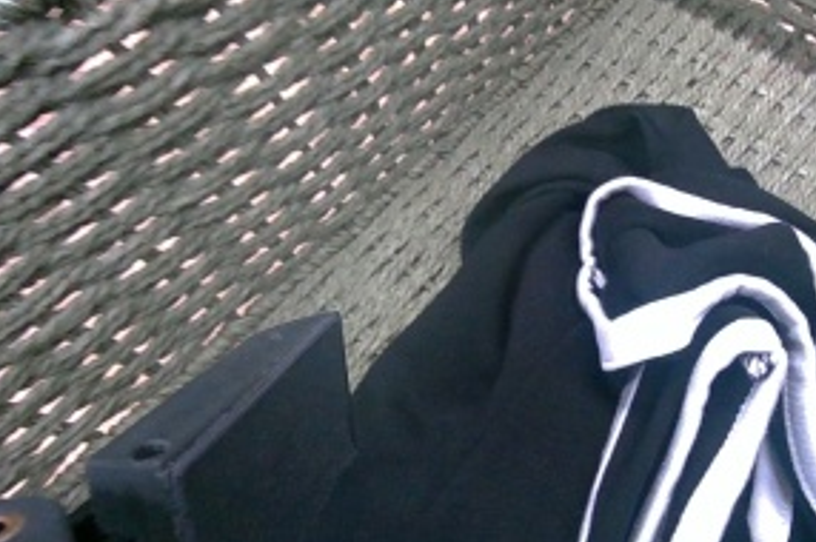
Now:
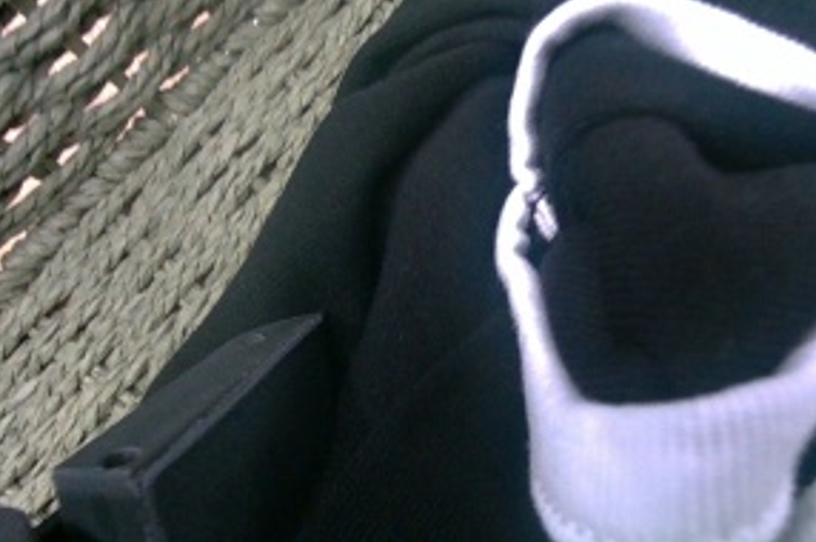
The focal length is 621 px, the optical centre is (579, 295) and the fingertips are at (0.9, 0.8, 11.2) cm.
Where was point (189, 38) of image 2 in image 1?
[375, 185]
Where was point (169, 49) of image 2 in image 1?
[365, 191]
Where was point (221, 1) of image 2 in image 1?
[395, 166]
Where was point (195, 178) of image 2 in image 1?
[370, 264]
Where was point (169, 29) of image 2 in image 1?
[368, 180]
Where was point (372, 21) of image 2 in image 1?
[479, 180]
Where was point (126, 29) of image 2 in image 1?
[352, 180]
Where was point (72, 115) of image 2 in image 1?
[312, 225]
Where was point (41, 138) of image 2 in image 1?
[296, 236]
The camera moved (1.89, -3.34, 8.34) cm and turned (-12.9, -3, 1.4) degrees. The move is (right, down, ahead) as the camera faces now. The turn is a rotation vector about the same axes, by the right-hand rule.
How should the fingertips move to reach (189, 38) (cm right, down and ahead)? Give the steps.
Match in image 1: (375, 185)
Lens distortion: small
With the camera's turn undone = (375, 185) rotated by (12.9, 3, -1.4) degrees = (394, 40)
Parallax in x = 394 - 189 = 205 px
Pixels from centre = 394 - 579 = -185 px
Depth = (focal length * move right - pixels from centre * move ahead) / parallax = (621 * 1.89 - (-185) * 8.34) / 205 = (1173.69 - (-1542.9)) / 205 = 2716.59 / 205 = 13.3 cm
Right of the camera = (x - centre x) * depth / focal length = (189 - 579) * 13.3 / 621 = -8.4 cm
Down from the camera = (y - centre y) * depth / focal length = (38 - 295) * 13.3 / 621 = -5.5 cm
From the fingertips = (right, down, depth) - fingertips = (-8.4, -5.5, 13.3) - (0.9, 0.8, 11.2) = (-9.3, -6.3, 2.1) cm
Would the fingertips close on that exact spot? no
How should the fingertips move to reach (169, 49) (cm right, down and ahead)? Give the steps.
Match in image 1: (365, 191)
Lens distortion: small
With the camera's turn undone = (365, 191) rotated by (12.9, 3, -1.4) degrees = (384, 47)
Parallax in x = 384 - 169 = 215 px
Pixels from centre = 384 - 579 = -195 px
Depth = (focal length * move right - pixels from centre * move ahead) / parallax = (621 * 1.89 - (-195) * 8.34) / 215 = (1173.69 - (-1626.3)) / 215 = 2799.99 / 215 = 13.0 cm
Right of the camera = (x - centre x) * depth / focal length = (169 - 579) * 13.0 / 621 = -8.6 cm
Down from the camera = (y - centre y) * depth / focal length = (49 - 295) * 13.0 / 621 = -5.1 cm
From the fingertips = (right, down, depth) - fingertips = (-8.6, -5.1, 13.0) - (0.9, 0.8, 11.2) = (-9.5, -5.9, 1.8) cm
Would the fingertips close on that exact spot? no
